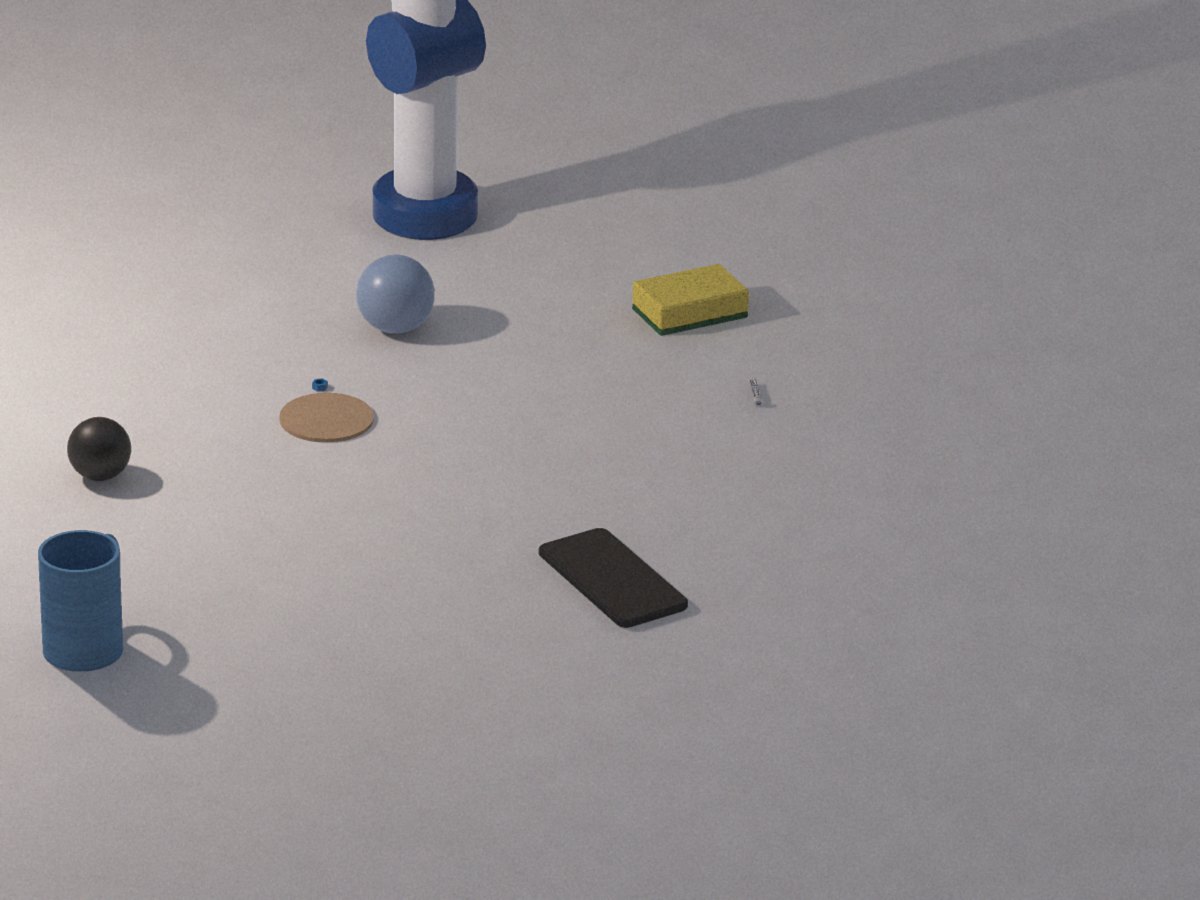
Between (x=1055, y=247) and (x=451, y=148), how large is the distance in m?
0.605

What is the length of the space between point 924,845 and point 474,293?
0.978m

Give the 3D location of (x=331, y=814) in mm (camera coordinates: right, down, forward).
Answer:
(-210, 285, 3310)

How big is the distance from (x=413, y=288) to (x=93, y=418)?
1.227ft

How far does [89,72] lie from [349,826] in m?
1.420

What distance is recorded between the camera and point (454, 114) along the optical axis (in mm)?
4142

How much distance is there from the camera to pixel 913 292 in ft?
13.444

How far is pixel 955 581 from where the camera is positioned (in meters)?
3.636

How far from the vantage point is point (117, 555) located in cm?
345.4

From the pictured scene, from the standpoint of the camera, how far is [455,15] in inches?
161.25

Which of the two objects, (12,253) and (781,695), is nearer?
(781,695)

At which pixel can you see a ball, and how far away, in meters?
(395, 294), 3.951 meters

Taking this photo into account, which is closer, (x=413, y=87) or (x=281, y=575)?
(x=281, y=575)

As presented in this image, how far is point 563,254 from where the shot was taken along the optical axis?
13.611ft

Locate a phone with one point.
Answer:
(613, 577)

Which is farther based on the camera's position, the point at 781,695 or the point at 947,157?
the point at 947,157

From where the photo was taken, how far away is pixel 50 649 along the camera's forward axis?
3479mm

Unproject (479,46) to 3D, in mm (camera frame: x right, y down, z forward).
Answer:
(-117, -391, 4109)

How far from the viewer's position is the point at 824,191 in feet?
14.055
